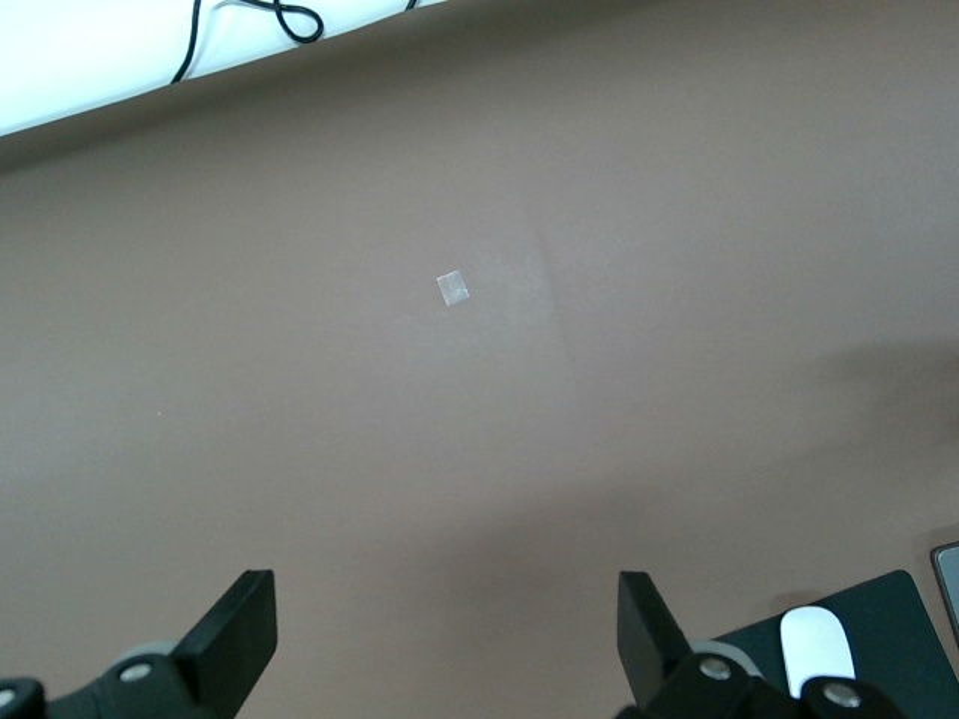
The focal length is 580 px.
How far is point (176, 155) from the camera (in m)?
0.595
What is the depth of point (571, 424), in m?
0.564
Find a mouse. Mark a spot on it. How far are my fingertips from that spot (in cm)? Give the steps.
Where the fingertips would meet: at (447, 585), depth ≈ 16.4 cm
Mouse: at (814, 640), depth ≈ 53.3 cm
Forward = object depth - fingertip depth = 53.3 - 16.4 = 36.9 cm
Right of the fingertips ≈ 31.6 cm
Down from the fingertips ≈ 19.2 cm
Straight-line distance = sqrt(forward^2 + right^2 + down^2) = sqrt(36.9^2 + 31.6^2 + 19.2^2) = 52.2 cm
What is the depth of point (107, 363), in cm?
59.7
